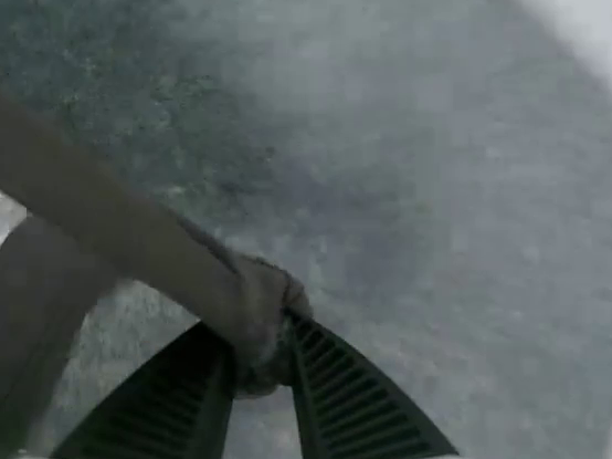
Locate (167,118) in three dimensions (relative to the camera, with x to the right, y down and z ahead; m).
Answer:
(-0.079, -0.063, 0.283)

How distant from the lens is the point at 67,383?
0.874 feet

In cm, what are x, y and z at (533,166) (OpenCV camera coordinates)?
(17.9, -5.0, 39.6)

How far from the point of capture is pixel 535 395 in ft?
1.33

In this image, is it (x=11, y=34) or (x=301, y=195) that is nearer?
(x=11, y=34)

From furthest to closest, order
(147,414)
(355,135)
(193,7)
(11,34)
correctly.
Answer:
1. (355,135)
2. (193,7)
3. (11,34)
4. (147,414)

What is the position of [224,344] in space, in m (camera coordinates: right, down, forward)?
(-0.019, 0.027, 0.117)

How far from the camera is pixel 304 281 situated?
0.32m

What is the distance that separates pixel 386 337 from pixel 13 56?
277mm

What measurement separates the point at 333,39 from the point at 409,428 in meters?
0.28

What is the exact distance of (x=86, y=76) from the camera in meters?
0.27

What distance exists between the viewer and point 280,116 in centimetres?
31.0

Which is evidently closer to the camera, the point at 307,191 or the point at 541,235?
the point at 307,191

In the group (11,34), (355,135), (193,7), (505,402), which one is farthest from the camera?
(505,402)

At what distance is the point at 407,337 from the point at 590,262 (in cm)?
19.0

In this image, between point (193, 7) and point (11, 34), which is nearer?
point (11, 34)

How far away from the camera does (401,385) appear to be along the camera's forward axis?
13.94 inches

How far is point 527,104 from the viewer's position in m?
0.39

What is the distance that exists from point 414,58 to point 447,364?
0.22 meters

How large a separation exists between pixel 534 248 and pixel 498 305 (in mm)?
56

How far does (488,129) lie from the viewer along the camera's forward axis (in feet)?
1.24

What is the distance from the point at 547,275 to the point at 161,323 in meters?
0.30

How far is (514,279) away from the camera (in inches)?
15.39
